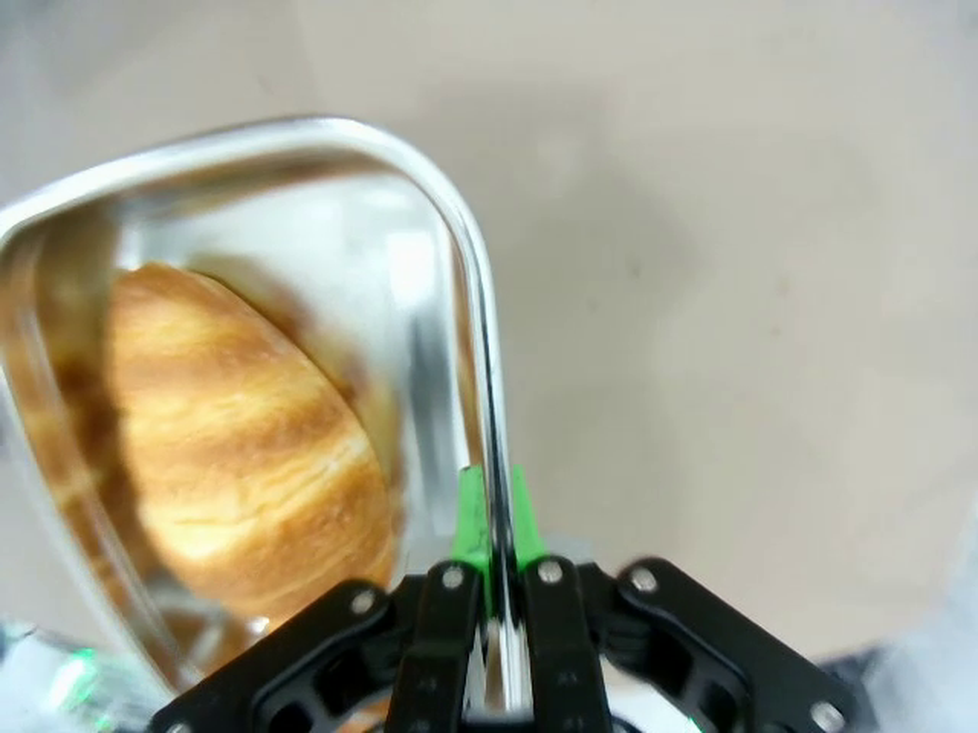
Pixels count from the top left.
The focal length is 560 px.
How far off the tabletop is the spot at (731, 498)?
roughly 0.0 cm
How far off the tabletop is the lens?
roughly 25.1 cm
